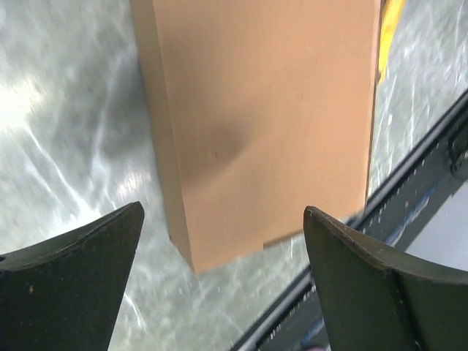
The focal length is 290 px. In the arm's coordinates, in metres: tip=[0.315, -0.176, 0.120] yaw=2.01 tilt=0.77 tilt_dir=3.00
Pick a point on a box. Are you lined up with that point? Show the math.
Box: at (260, 85)
Going straight down, the gripper lands at: (190, 187)
Offset right in the image: about 0.051 m
Offset up in the image: about 0.066 m
Image right, in the arm's axes = (cos(yaw), sin(yaw)) = (cos(2.01), sin(2.01)) = (-0.425, 0.905)
Image up, in the arm's axes = (-sin(yaw), cos(yaw)) = (-0.905, -0.425)
Move = offset right * image right + offset up * image up = 0.051 * (-0.425, 0.905) + 0.066 * (-0.905, -0.425) = (-0.081, 0.018) m
New position = tip + move = (0.315, -0.176) + (-0.081, 0.018) = (0.234, -0.158) m
Distance to move = sqrt((-0.081)^2 + 0.018^2) = 0.083 m
Lined up (within 0.02 m)? 0.083 >= 0.02, so no
